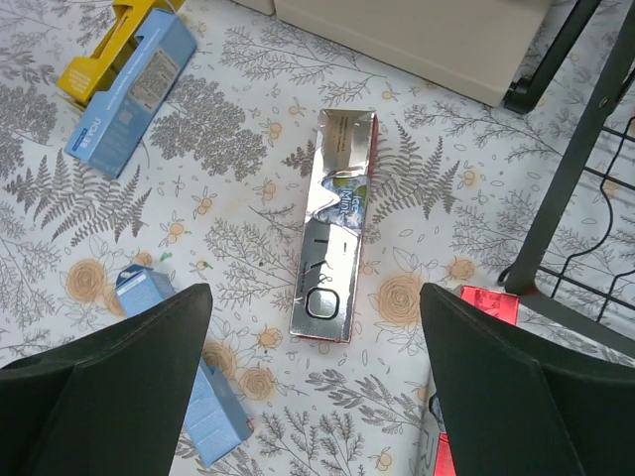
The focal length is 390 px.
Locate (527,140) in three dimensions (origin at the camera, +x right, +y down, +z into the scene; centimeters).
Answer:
(18.4, -9.0, 34.0)

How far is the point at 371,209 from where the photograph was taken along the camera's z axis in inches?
13.56

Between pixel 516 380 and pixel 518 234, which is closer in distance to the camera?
pixel 516 380

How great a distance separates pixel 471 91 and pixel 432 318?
0.27 metres

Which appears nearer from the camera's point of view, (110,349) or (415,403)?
(110,349)

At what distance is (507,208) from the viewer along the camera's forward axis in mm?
332

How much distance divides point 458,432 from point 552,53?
316 millimetres

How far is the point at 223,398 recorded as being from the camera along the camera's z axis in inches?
11.99

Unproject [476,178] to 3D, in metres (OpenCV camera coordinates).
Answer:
(0.139, -0.055, 0.339)

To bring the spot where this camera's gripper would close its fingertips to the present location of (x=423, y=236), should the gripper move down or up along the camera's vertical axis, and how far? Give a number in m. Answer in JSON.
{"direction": "up", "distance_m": 0.024}

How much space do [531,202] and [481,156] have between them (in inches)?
2.28

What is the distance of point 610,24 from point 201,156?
0.39 meters

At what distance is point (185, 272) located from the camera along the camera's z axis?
0.35 m

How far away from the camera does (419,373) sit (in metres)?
0.32

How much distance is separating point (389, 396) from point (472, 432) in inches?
9.08

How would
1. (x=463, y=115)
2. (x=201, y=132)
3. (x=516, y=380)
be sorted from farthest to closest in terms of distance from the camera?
(x=201, y=132), (x=463, y=115), (x=516, y=380)

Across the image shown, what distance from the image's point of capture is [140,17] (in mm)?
365

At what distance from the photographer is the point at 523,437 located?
0.243 feet

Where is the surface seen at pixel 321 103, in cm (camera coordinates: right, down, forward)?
(0.4, -13.1, 36.8)

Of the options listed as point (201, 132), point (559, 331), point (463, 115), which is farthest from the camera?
point (201, 132)

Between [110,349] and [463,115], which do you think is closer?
[110,349]

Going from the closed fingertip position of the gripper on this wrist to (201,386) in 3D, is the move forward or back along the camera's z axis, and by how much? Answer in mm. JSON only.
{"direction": "forward", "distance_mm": 148}

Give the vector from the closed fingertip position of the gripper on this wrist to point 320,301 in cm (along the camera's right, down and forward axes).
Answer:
(0.4, 2.6, 14.5)

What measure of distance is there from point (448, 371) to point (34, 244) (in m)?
0.41

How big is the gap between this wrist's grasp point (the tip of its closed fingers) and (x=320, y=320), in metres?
0.15

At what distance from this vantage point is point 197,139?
1.230 ft

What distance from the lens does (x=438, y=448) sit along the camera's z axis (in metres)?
0.26
